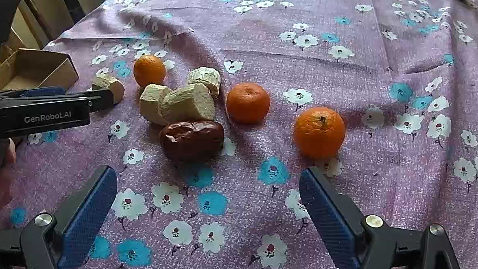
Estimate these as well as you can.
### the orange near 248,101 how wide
34 millimetres

